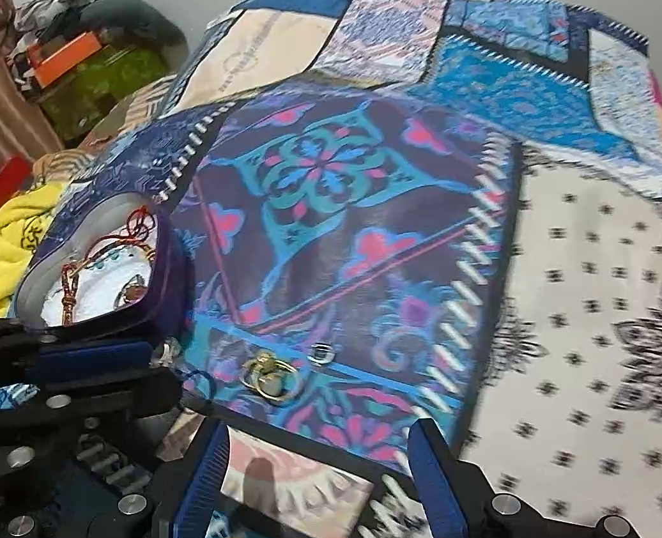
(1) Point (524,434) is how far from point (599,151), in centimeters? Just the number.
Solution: 33.1
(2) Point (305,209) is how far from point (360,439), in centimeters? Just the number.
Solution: 11.8
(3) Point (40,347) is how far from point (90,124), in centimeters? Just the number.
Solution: 170.9
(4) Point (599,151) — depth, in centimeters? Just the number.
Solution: 31.8
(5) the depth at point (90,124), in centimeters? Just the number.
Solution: 140.2
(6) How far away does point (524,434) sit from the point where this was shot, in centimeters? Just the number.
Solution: 12.6
